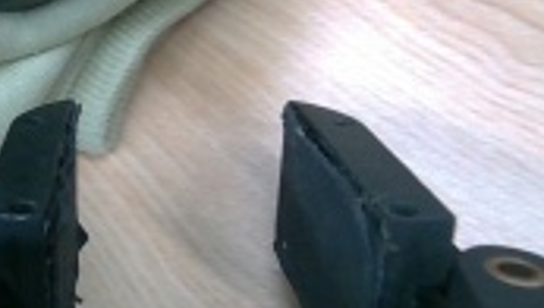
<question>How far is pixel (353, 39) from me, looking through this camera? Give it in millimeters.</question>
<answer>132 mm</answer>
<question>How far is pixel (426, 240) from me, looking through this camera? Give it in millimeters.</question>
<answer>69 mm</answer>
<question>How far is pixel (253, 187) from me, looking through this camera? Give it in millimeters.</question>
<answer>125 mm</answer>
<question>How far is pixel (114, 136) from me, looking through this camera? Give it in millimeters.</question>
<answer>130 mm</answer>
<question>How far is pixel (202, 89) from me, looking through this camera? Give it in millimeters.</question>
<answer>132 mm</answer>
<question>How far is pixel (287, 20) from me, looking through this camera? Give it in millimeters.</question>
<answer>134 mm</answer>
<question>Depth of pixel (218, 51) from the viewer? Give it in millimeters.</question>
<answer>134 mm</answer>
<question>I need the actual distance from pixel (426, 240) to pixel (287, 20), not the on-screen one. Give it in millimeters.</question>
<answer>75 mm</answer>
